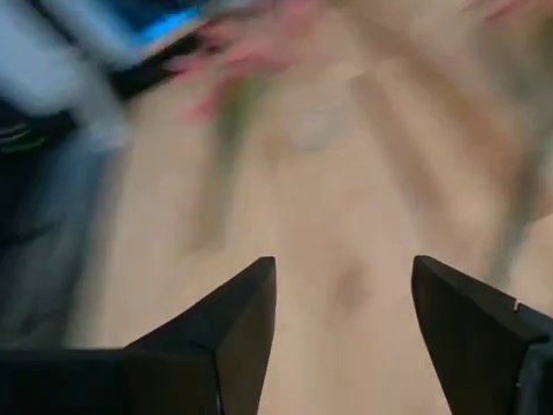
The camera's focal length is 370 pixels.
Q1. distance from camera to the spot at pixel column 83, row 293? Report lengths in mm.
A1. Maybe 395mm.

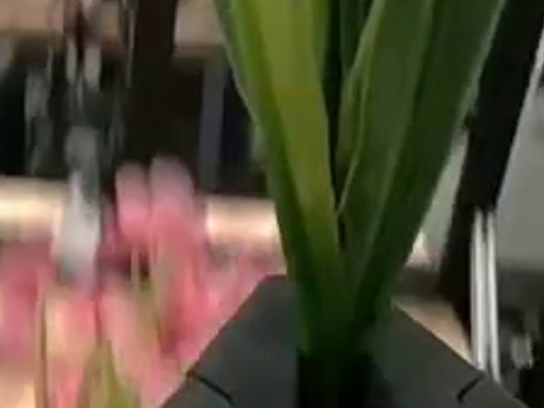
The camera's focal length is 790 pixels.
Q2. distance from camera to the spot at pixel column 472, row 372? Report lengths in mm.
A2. Maybe 76mm.

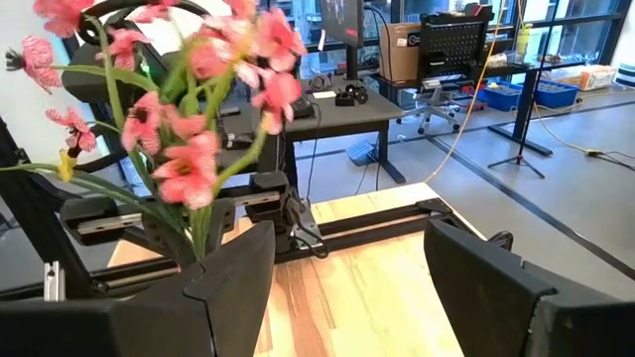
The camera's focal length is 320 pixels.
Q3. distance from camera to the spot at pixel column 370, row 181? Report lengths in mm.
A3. Maybe 2600mm.

